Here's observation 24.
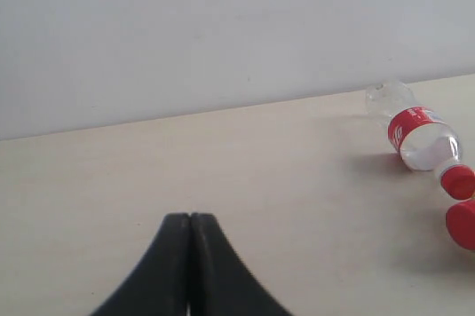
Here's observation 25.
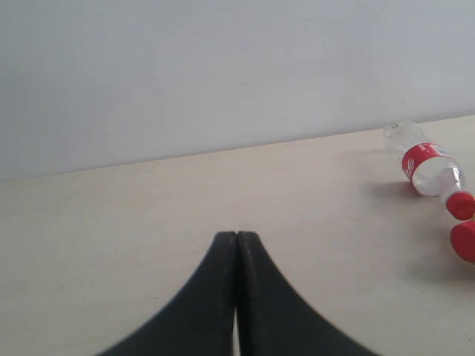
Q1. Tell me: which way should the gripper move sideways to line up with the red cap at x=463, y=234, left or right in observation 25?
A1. right

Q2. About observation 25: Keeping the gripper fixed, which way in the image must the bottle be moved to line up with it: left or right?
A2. left

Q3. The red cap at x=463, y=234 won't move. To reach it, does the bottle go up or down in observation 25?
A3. down

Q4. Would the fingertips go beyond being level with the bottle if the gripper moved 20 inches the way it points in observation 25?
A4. yep

